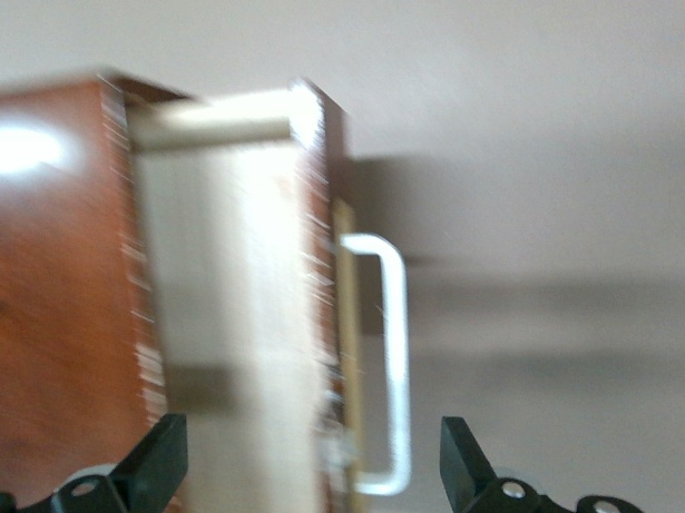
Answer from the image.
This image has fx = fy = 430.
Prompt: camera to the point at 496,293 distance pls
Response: 383 mm

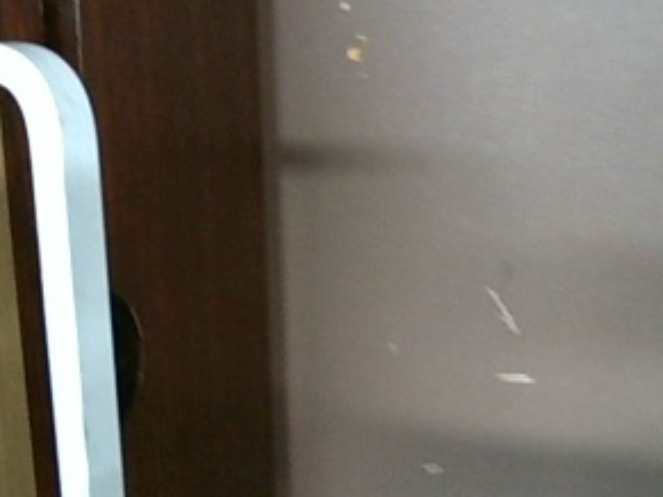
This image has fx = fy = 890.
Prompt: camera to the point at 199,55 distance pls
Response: 270 mm

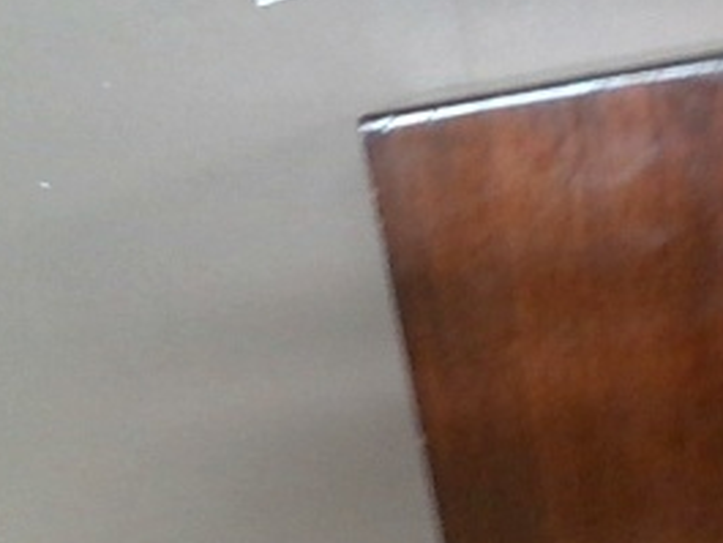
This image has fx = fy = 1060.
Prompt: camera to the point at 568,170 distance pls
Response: 343 mm

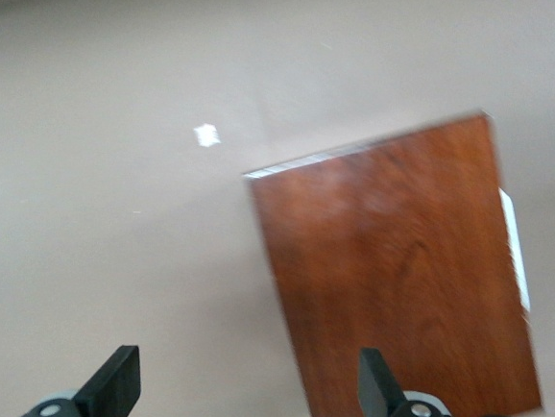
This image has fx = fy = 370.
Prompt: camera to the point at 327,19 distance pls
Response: 567 mm

